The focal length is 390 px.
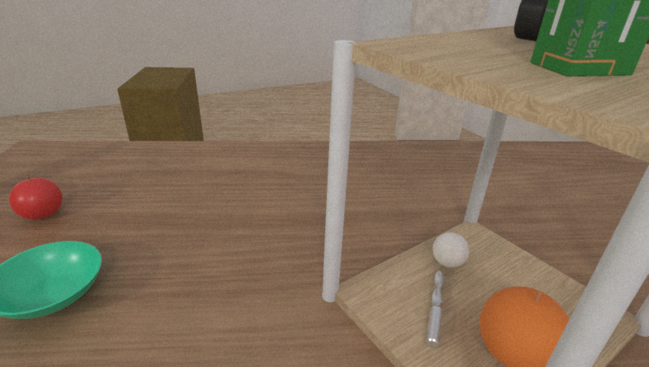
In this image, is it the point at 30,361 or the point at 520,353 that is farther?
the point at 30,361

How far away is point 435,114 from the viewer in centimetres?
269.8

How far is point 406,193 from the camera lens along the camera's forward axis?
66.0cm

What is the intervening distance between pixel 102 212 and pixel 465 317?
518mm

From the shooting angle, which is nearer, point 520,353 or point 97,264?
point 520,353

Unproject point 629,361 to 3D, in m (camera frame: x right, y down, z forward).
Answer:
(0.308, 0.180, 0.394)

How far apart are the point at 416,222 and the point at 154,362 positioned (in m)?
0.388

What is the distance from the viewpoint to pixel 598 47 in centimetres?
23.4

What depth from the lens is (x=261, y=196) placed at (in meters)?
0.637

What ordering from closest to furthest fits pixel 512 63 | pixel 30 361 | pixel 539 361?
pixel 512 63 → pixel 539 361 → pixel 30 361

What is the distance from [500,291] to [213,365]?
0.927 ft

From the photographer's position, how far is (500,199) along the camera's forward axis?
2.144 ft

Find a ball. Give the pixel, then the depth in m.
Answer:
[451, 250], 0.461 m

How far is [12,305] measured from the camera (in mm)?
418

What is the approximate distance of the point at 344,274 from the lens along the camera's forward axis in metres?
0.487

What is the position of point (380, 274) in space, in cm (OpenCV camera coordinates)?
(6.8, 11.0, 47.1)

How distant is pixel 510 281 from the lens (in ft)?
1.535

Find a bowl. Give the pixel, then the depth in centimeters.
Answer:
(47, 278), 45.7 centimeters

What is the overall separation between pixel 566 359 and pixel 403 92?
99.84 inches
